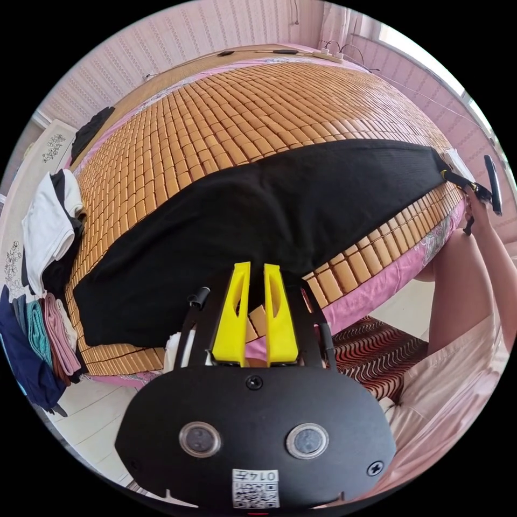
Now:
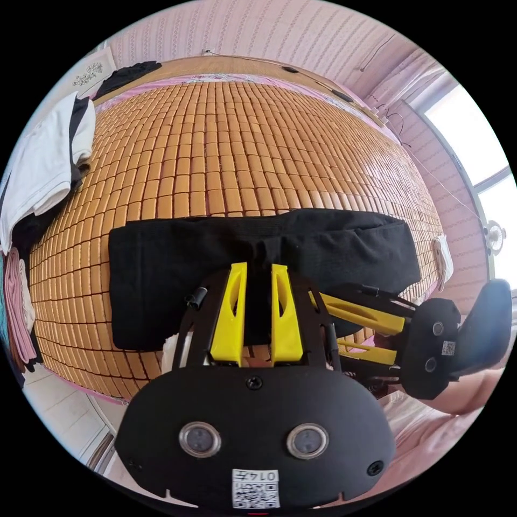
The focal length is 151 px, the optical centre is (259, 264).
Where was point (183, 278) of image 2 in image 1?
[147, 260]
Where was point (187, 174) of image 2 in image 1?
[143, 186]
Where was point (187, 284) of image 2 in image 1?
[151, 263]
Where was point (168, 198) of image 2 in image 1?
[133, 210]
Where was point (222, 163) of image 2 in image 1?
[164, 165]
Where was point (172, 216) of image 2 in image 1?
[137, 220]
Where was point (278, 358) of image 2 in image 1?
on the gripper
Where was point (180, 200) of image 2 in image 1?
[140, 207]
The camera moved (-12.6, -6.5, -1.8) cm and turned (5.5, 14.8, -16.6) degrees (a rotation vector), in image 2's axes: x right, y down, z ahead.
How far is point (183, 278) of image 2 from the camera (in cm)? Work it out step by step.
Match in image 1: (147, 260)
Lens distortion: too large to triangulate
Depth by eye ≈ 17.3 cm
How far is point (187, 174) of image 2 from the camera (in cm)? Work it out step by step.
Match in image 1: (143, 186)
Lens distortion: too large to triangulate
Depth by eye ≈ 20.7 cm
